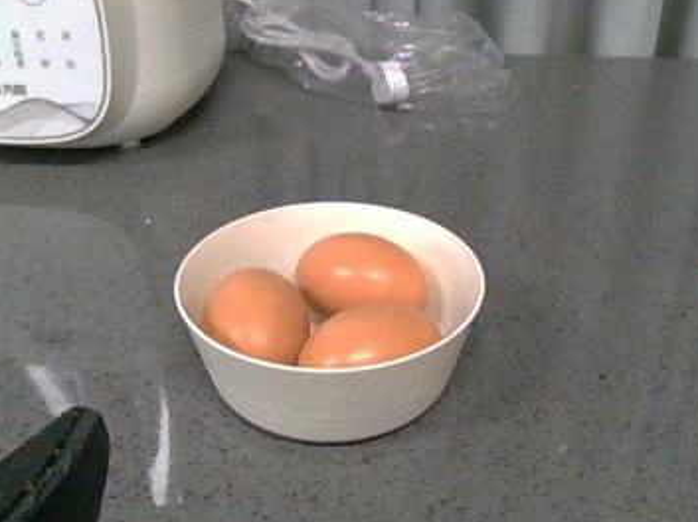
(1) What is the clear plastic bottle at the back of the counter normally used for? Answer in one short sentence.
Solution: It is normally used for holding drinks or other liquids.
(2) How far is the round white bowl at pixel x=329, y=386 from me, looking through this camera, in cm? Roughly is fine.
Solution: 26 cm
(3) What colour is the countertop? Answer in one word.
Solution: Grey
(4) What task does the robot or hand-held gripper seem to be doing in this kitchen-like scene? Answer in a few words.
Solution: Handling eggs in a bowl
